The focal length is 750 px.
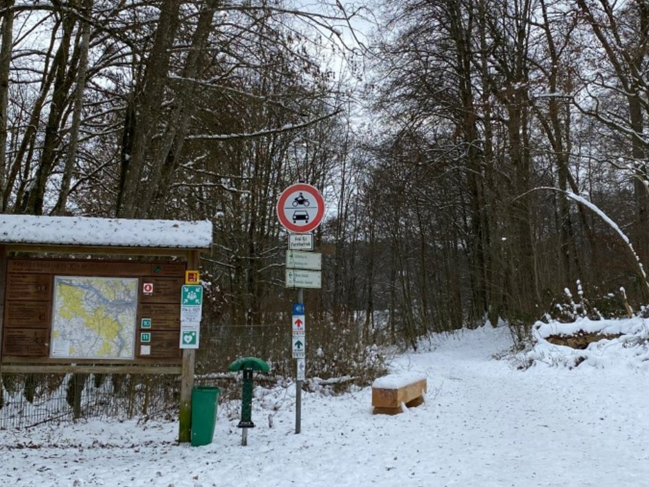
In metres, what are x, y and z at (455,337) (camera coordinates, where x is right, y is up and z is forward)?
(4.94, -3.52, 27.92)

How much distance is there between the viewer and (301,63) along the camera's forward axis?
11.8 m

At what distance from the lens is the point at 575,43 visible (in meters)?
21.6

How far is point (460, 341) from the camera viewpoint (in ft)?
88.5

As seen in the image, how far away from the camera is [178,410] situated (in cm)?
1013

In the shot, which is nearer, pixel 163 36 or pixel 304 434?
pixel 304 434

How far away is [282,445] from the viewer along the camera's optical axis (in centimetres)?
799

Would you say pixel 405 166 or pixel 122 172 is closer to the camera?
pixel 122 172

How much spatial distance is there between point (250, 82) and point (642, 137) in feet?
32.7

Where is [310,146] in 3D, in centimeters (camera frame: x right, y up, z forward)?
(-49, 360, 2768)

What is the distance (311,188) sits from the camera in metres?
8.51

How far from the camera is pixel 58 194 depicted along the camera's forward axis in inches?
699

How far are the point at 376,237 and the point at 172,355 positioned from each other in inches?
1210

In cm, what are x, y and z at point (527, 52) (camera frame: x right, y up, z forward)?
(705, 661, 2544)

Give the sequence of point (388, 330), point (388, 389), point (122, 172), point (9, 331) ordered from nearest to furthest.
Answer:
1. point (9, 331)
2. point (388, 389)
3. point (122, 172)
4. point (388, 330)

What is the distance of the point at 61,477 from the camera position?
257 inches

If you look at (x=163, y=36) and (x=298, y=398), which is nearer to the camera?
(x=298, y=398)

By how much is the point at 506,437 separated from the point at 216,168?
443 inches

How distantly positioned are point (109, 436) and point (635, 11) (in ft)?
59.8

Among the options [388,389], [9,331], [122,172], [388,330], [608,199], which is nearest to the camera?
[9,331]

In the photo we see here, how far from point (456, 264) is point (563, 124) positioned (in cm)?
1160

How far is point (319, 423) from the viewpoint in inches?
368

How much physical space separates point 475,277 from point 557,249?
218 inches
